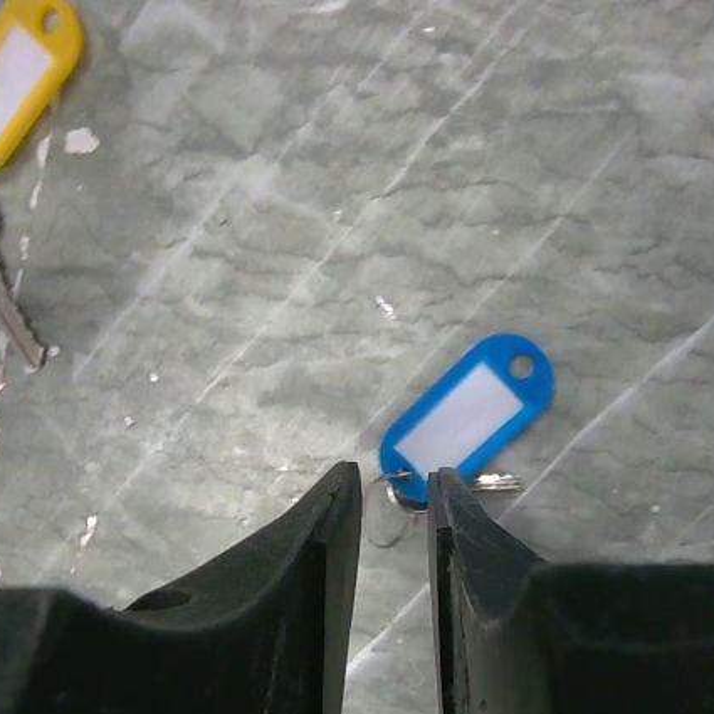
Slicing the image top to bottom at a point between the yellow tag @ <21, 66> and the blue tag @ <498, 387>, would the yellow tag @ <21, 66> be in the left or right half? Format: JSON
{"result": "left"}
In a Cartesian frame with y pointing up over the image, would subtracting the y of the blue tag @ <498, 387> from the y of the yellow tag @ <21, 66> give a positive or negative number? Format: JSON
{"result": "positive"}
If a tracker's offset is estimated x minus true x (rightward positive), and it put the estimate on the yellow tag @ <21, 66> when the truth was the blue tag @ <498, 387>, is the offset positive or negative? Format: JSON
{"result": "negative"}
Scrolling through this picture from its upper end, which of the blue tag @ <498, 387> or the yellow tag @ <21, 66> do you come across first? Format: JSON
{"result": "the yellow tag"}
